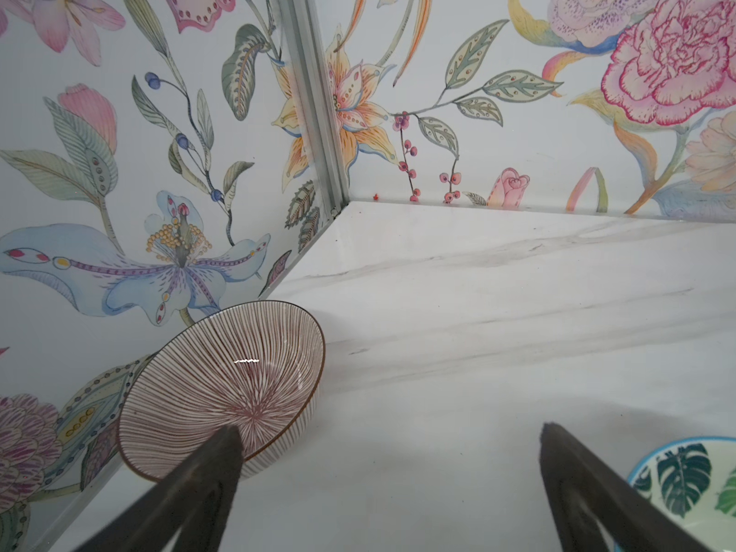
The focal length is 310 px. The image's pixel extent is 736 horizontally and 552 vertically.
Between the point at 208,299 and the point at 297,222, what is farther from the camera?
the point at 297,222

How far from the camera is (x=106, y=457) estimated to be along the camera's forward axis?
28.2 centimetres

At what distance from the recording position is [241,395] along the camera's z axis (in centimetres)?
23.2

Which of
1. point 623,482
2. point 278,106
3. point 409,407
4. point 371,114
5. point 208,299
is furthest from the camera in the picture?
point 371,114

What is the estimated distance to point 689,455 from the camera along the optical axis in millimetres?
126

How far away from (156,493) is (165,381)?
162 millimetres

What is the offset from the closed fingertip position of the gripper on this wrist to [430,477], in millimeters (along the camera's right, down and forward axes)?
(31, 64, 90)

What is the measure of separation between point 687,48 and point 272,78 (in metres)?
0.47

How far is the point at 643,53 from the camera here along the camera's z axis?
1.021ft

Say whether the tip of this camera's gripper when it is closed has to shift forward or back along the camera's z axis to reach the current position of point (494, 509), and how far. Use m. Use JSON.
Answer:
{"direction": "forward", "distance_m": 0.073}

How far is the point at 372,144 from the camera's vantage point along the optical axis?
0.48 meters

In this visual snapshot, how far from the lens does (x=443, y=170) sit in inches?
18.21

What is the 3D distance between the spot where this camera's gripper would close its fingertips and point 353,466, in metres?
0.12

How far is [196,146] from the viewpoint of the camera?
32.0 cm

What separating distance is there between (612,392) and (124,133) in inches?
16.24

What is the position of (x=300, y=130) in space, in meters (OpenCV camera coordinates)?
(-0.098, -0.200, 0.459)

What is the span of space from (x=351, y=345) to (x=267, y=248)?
219 mm

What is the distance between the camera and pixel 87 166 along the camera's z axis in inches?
9.68

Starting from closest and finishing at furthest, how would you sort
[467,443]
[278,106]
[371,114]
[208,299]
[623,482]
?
[623,482] < [467,443] < [208,299] < [278,106] < [371,114]

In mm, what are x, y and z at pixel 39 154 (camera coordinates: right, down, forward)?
(-217, -76, 222)

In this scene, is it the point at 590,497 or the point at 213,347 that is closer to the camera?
the point at 590,497

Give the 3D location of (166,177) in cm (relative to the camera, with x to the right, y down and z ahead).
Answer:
(-18.4, -8.5, 29.8)

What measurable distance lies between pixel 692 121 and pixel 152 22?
555 millimetres

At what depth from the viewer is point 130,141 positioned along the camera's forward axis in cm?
26.9

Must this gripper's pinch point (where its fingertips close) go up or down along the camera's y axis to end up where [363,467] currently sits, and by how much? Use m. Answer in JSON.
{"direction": "down", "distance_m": 0.062}

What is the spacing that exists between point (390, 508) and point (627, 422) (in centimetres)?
15.7

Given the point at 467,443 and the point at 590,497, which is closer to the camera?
the point at 590,497
